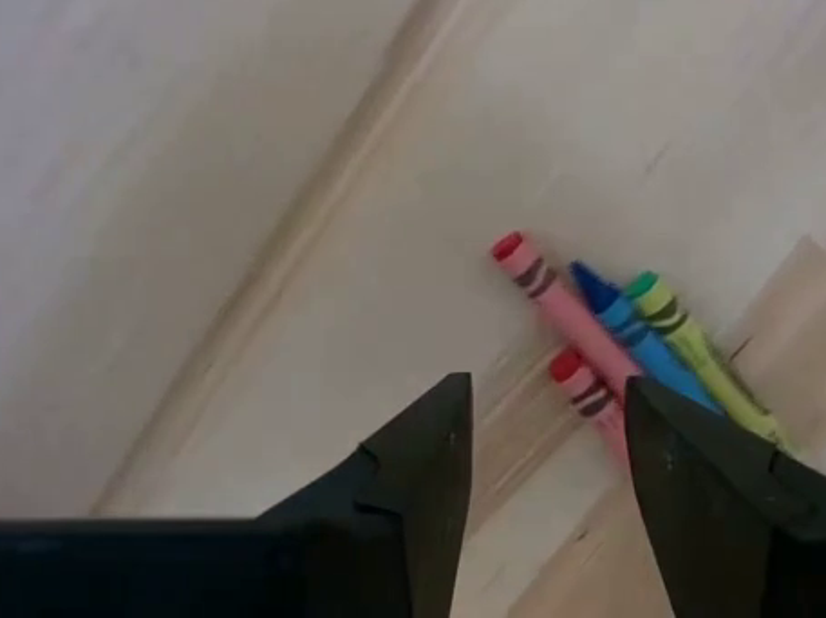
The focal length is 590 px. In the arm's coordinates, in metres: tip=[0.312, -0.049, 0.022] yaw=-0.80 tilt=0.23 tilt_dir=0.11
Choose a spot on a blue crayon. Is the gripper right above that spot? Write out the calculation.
Blue crayon: pixel (608, 302)
Where the gripper would land: (524, 358)
Error right in the image ≈ 0.018 m
Error up in the image ≈ 0.014 m
Image right, in the arm's axes = (cos(yaw), sin(yaw)) = (cos(-0.80), sin(-0.80)) = (0.697, -0.717)
Image up, in the arm's axes = (-sin(yaw), cos(yaw)) = (0.717, 0.697)
Move = error right × image right + error up × image up = 0.018 × (0.697, -0.717) + 0.014 × (0.717, 0.697) = (0.023, -0.003) m
Goal = tip + move = (0.312, -0.049) + (0.023, -0.003) = (0.335, -0.052) m
Length of the move = √(0.023² + (-0.003)²) = 0.023 m
Lined up (within 0.02 m)? 0.023 ≥ 0.02, so no
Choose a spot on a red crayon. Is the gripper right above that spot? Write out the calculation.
Red crayon: pixel (591, 398)
Where the gripper would land: (524, 358)
Error right in the image ≈ 0.015 m
Error up in the image ≈ -0.009 m
Image right, in the arm's axes = (cos(yaw), sin(yaw)) = (cos(-0.80), sin(-0.80)) = (0.697, -0.717)
Image up, in the arm's axes = (-sin(yaw), cos(yaw)) = (0.717, 0.697)
Move = error right × image right + error up × image up = 0.015 × (0.697, -0.717) + (-0.009) × (0.717, 0.697) = (0.004, -0.017) m
Goal = tip + move = (0.312, -0.049) + (0.004, -0.017) = (0.316, -0.066) m
Length of the move = √(0.004² + (-0.017)²) = 0.017 m
Lined up (within 0.02 m)? 0.017 < 0.02, so yes
